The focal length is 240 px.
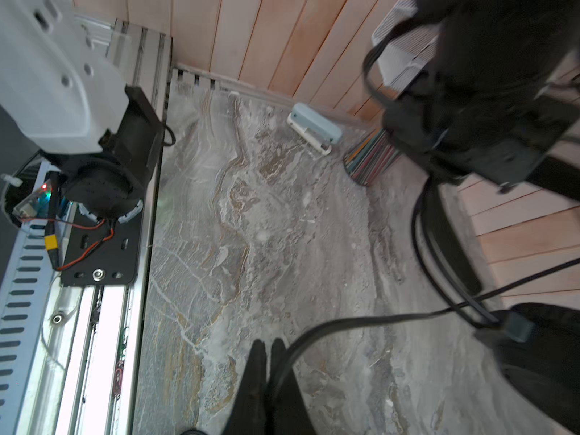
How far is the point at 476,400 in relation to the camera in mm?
445

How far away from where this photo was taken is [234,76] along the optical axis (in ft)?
1.705

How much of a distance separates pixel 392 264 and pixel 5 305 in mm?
533

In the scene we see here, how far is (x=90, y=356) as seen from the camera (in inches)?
9.10

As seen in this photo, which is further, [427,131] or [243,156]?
[243,156]

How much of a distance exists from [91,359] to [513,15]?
0.381 metres

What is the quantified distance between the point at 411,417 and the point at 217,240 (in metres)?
0.369

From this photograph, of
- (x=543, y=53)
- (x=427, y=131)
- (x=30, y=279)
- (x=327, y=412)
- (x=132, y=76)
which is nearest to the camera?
(x=543, y=53)

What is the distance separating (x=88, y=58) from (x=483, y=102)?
23.5 centimetres

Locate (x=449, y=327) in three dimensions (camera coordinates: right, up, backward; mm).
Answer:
(286, -187, -479)

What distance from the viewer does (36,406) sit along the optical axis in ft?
0.663

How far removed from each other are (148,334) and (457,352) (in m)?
0.504

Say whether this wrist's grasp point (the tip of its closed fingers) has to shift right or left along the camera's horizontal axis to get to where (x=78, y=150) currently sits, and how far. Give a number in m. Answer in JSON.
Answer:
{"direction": "left", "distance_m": 0.134}

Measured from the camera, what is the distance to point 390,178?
0.565m

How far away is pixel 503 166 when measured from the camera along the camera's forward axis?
6.96 inches

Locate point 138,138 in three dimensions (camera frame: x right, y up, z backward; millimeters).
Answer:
(-122, 60, -183)

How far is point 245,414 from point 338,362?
0.336 m

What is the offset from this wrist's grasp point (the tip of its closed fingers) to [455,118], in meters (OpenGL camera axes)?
(0.111, 0.106, -0.065)

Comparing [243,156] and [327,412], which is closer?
[327,412]

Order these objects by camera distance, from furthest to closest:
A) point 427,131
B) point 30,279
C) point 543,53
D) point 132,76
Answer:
1. point 132,76
2. point 30,279
3. point 427,131
4. point 543,53

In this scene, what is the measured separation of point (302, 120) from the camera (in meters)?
0.460

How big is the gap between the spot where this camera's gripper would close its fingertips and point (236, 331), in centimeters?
23.5

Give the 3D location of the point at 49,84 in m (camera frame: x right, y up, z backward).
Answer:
(-0.128, 0.067, -0.116)

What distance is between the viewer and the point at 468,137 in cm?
17.4

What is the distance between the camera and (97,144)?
15.0cm

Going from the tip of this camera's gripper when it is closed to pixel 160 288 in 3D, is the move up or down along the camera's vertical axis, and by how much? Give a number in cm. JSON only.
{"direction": "down", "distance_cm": 3.2}

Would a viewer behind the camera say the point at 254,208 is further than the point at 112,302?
Yes
